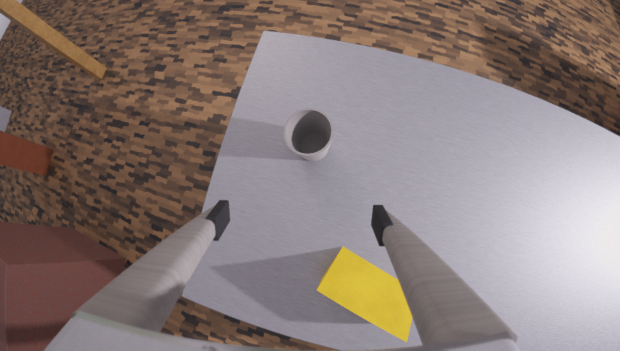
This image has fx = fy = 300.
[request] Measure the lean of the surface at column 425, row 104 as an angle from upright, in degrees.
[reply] about 90°
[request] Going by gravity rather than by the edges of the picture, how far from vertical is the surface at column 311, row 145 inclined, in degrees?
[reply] about 90°
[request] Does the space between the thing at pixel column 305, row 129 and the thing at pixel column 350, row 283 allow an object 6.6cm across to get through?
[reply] yes
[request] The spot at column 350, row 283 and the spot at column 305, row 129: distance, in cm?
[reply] about 23.9cm
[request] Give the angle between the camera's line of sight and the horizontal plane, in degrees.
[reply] about 78°
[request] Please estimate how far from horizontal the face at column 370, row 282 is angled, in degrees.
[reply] about 55°
